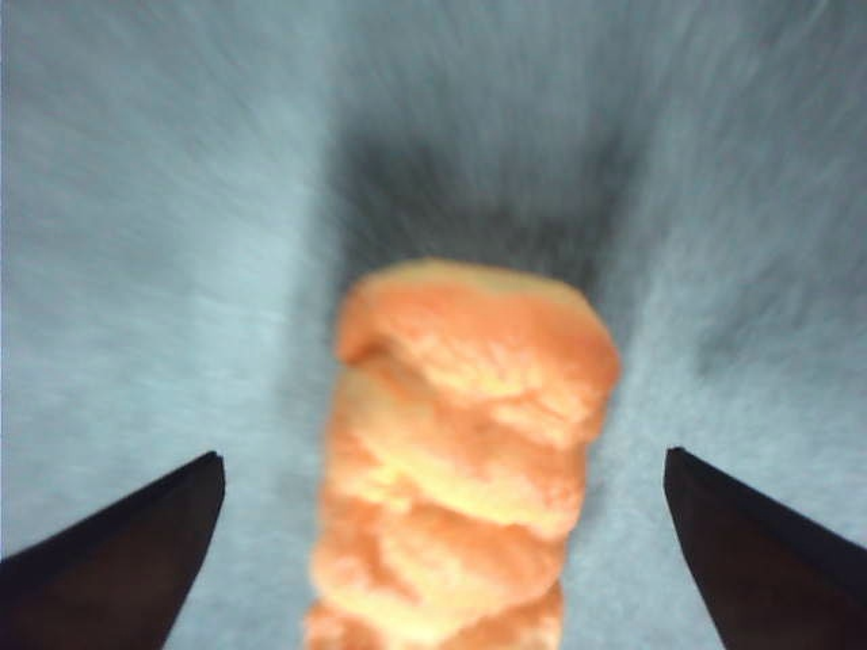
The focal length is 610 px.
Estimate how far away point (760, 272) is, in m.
0.140
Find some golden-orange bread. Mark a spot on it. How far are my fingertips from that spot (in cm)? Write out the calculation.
Where the fingertips would meet: pixel (449, 469), depth ≈ 12.3 cm
Golden-orange bread: pixel (461, 448), depth ≈ 12.0 cm
Forward = object depth - fingertip depth = 12.0 - 12.3 = -0.3 cm
Right of the fingertips ≈ 0.2 cm
Down from the fingertips ≈ -0.5 cm
Total distance = √(forward² + right² + down²) = √((-0.3)² + 0.2² + (-0.5)²) = 0.6 cm
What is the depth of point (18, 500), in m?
0.184
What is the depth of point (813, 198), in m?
0.134
